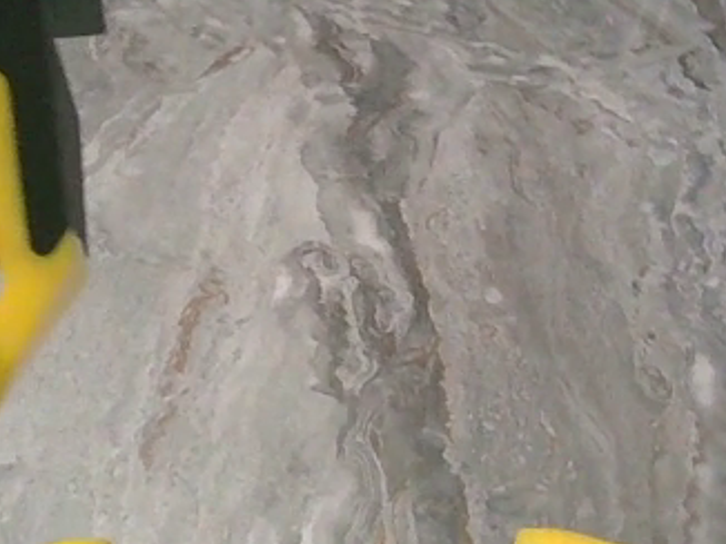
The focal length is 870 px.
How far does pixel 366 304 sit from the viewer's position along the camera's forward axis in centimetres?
47.4

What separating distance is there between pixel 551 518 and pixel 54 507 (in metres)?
0.223

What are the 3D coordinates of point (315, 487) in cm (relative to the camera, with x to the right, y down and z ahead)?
(-2.2, 9.8, 40.1)

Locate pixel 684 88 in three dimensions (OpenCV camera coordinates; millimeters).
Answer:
(227, -130, 625)

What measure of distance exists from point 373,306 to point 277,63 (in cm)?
22.5

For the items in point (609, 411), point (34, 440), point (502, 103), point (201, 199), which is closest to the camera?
point (34, 440)

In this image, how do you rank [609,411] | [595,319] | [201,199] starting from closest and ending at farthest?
[609,411] → [595,319] → [201,199]

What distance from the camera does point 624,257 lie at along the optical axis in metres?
0.511

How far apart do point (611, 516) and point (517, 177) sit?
225 millimetres

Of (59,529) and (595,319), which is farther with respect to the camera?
(595,319)

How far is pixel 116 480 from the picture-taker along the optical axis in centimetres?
39.4

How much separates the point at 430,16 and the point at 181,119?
0.718 ft

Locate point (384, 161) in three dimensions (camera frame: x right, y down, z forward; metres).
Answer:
(0.013, -0.070, 0.550)

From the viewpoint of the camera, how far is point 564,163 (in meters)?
0.561

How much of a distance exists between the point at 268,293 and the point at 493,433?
140mm

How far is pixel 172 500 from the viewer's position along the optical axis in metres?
0.390

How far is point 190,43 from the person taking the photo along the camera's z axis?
62.0 centimetres

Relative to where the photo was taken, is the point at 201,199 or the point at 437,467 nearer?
the point at 437,467

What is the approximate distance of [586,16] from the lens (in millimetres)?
679

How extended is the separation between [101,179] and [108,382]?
5.85 inches

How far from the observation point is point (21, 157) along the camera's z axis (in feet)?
0.383

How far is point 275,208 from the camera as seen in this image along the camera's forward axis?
0.516m

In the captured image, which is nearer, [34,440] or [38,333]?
[38,333]
